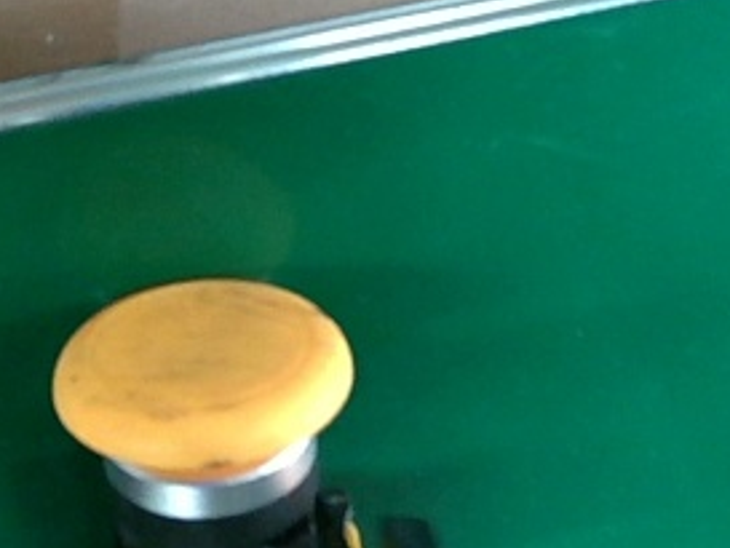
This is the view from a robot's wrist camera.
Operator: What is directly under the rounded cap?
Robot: A silver metal ring
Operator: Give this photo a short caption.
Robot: Yellow mushroom-shaped button over a green surface
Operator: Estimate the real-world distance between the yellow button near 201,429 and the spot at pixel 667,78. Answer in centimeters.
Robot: 8.4
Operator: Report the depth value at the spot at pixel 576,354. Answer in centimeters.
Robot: 16.9
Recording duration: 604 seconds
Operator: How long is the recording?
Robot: 604 seconds
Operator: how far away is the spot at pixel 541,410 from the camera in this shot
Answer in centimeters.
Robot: 17.2
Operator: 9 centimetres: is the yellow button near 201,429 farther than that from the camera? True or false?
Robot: True.
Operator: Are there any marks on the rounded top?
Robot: Yes, it has dark smudges and scuffs on its surface.
